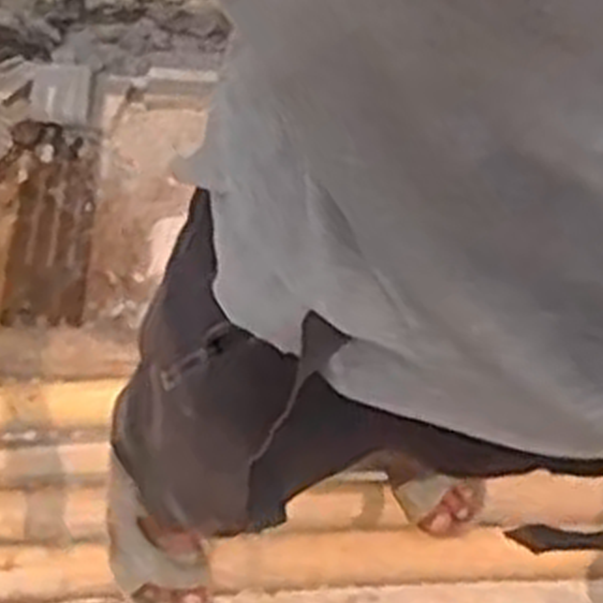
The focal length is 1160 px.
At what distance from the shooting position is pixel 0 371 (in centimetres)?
133.7

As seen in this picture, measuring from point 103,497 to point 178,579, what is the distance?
0.415ft

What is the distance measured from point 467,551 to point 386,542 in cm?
9.3

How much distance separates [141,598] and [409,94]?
1072 millimetres

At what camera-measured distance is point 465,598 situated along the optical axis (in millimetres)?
1362

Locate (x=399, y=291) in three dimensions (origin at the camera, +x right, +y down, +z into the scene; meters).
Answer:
(0.035, -0.004, 0.423)

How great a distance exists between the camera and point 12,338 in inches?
53.07

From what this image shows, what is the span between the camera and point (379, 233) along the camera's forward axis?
398 mm

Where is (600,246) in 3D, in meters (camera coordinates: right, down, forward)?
(0.085, -0.016, 0.337)

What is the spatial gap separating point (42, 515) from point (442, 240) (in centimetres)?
105.1

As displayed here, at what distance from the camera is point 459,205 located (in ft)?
1.13

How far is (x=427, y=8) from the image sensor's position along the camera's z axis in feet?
0.87

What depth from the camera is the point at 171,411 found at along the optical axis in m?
0.66

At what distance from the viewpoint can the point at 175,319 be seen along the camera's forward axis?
61.0 centimetres

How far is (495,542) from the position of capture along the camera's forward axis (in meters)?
1.37

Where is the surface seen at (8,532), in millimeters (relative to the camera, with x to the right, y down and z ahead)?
(-330, 258, 1329)
